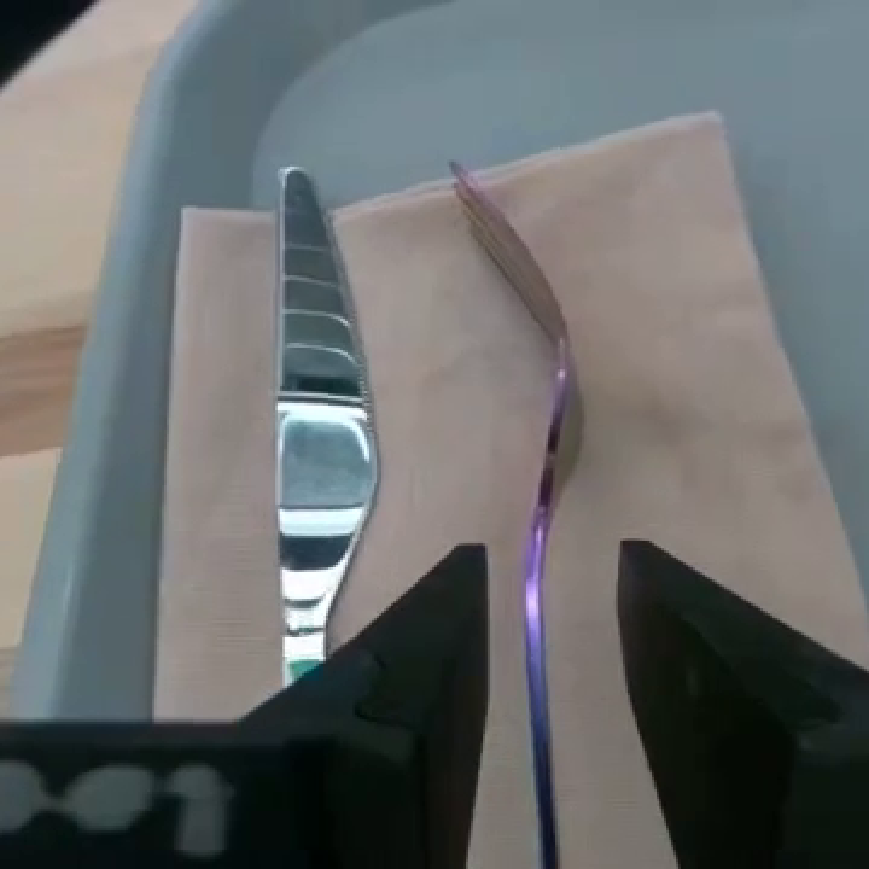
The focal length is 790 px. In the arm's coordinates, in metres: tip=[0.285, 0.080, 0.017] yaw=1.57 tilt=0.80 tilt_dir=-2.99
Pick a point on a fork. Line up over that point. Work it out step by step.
Fork: pixel (534, 590)
Going straight down, the gripper lands at: (572, 615)
Gap right in the picture ~ -0.006 m
Gap up in the picture ~ 0.005 m
Picture right, in the arm's axes = (cos(yaw), sin(yaw)) = (cos(1.57), sin(1.57)) = (0.001, 1.000)
Picture up, in the arm's axes = (-sin(yaw), cos(yaw)) = (-1.000, 0.001)
Move = gap right * picture right + gap up * picture up = -0.006 * (0.001, 1.000) + 0.005 * (-1.000, 0.001) = (-0.005, -0.006) m
New position = tip + move = (0.285, 0.080) + (-0.005, -0.006) = (0.280, 0.074) m
Length of the move = sqrt((-0.005)**2 + (-0.006)**2) = 0.008 m
Lined up to begin with (within 0.02 m)? 0.008 < 0.02, so yes
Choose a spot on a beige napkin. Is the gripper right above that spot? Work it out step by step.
Beige napkin: pixel (677, 317)
Going straight down, the gripper lands at: (572, 615)
Gap right in the picture ~ 0.023 m
Gap up in the picture ~ 0.055 m
Picture right, in the arm's axes = (cos(yaw), sin(yaw)) = (cos(1.57), sin(1.57)) = (0.001, 1.000)
Picture up, in the arm's axes = (-sin(yaw), cos(yaw)) = (-1.000, 0.001)
Move = gap right * picture right + gap up * picture up = 0.023 * (0.001, 1.000) + 0.055 * (-1.000, 0.001) = (-0.055, 0.023) m
New position = tip + move = (0.285, 0.080) + (-0.055, 0.023) = (0.230, 0.103) m
Length of the move = sqrt((-0.055)**2 + 0.023**2) = 0.060 m
Lined up (within 0.02 m)? 0.060 >= 0.02, so no
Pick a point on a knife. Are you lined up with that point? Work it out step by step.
Knife: pixel (317, 411)
Going straight down, the gripper lands at: (572, 615)
Gap right in the picture ~ -0.048 m
Gap up in the picture ~ 0.042 m
Picture right, in the arm's axes = (cos(yaw), sin(yaw)) = (cos(1.57), sin(1.57)) = (0.001, 1.000)
Picture up, in the arm's axes = (-sin(yaw), cos(yaw)) = (-1.000, 0.001)
Move = gap right * picture right + gap up * picture up = -0.048 * (0.001, 1.000) + 0.042 * (-1.000, 0.001) = (-0.042, -0.048) m
New position = tip + move = (0.285, 0.080) + (-0.042, -0.048) = (0.243, 0.032) m
Length of the move = sqrt((-0.042)**2 + (-0.048)**2) = 0.064 m
Lined up (within 0.02 m)? 0.064 >= 0.02, so no
